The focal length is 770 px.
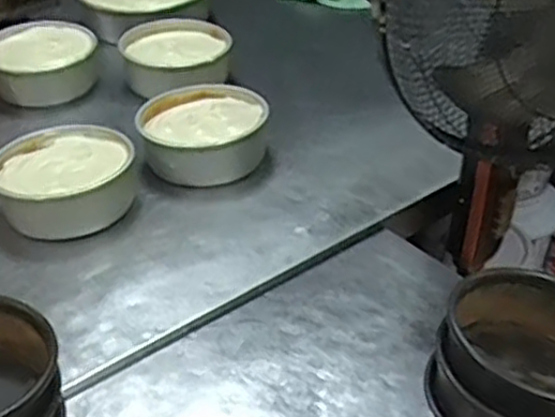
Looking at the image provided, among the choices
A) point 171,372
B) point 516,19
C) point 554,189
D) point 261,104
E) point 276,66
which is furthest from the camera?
point 554,189

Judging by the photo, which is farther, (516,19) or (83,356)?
(83,356)

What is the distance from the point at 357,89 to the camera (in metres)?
1.300

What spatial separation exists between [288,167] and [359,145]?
0.389 feet

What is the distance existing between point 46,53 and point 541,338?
0.920 meters

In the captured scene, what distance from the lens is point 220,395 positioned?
78.3cm

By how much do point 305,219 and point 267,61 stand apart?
430 millimetres

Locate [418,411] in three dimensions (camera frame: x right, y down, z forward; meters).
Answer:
(0.142, 0.204, 0.773)

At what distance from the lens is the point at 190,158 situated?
104.6cm

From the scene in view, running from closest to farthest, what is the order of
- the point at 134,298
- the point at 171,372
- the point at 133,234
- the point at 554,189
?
the point at 171,372 < the point at 134,298 < the point at 133,234 < the point at 554,189

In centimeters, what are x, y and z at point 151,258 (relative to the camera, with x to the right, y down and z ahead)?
(-15.6, 6.2, 95.3)

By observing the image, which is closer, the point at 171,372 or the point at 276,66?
the point at 171,372

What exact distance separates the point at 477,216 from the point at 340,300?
267 mm

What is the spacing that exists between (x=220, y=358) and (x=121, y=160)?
0.343 metres

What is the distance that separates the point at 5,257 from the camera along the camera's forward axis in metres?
0.961

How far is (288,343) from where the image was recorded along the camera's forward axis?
85.0 cm

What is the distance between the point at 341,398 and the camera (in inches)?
31.11

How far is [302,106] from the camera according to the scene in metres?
1.261

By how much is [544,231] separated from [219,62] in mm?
816

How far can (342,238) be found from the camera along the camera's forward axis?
1005mm

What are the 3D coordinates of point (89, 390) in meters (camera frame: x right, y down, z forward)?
(-0.197, 0.191, 0.799)

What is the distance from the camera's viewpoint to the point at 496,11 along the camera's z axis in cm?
71.8

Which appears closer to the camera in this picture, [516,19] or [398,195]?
[516,19]
